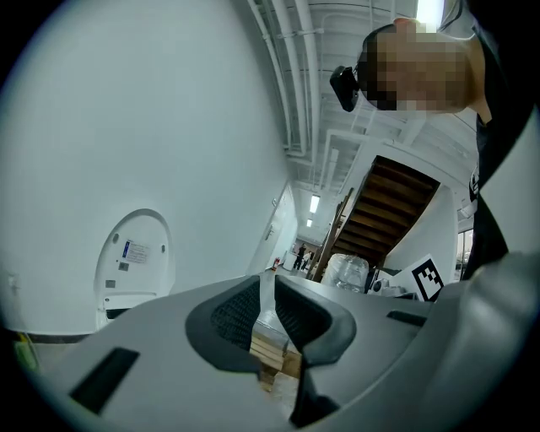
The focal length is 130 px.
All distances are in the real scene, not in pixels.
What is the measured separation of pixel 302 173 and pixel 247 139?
1.683m

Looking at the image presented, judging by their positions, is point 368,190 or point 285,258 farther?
point 285,258

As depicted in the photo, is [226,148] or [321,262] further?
[321,262]

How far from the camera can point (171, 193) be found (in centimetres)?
63.9

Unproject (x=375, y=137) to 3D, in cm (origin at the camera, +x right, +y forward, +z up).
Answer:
(127.3, 114.4, 93.7)

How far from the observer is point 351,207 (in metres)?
2.051

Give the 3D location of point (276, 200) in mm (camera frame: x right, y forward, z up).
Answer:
(120, 2238, 251)

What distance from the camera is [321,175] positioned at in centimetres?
215.0

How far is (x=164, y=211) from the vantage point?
0.626 meters

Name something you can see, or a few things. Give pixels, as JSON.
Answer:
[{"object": "lid", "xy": [134, 259]}]

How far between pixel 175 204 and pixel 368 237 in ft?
9.635

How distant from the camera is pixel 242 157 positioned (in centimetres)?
111.0

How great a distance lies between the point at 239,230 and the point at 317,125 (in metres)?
1.535

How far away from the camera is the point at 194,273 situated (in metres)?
0.984

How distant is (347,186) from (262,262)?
231.7cm

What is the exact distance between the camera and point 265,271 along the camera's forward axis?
10.518 feet

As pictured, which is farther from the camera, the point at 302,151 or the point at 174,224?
the point at 302,151

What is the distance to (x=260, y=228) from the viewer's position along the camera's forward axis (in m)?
1.997
